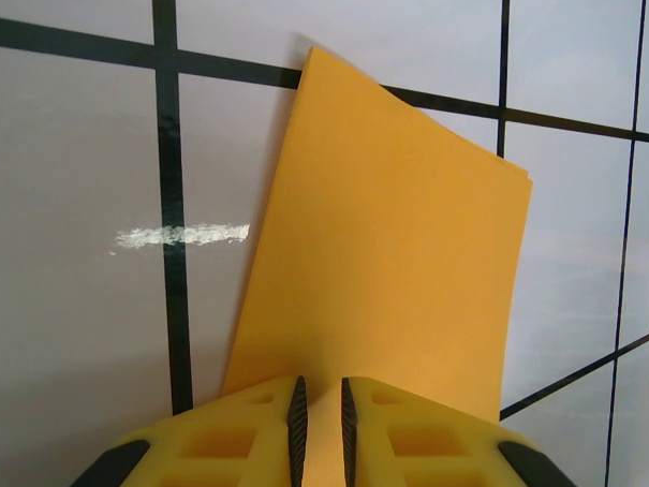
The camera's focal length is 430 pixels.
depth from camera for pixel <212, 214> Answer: 80 mm or so.
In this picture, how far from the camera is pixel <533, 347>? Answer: Looks like 154 mm.
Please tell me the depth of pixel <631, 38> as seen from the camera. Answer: Roughly 176 mm.
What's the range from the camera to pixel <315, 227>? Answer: Somewhere near 94 mm.
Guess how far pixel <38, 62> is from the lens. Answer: It's roughly 62 mm from the lens.
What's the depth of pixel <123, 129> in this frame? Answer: That's 70 mm.
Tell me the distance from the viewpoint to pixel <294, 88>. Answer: The camera is 88 mm from pixel <294, 88>.
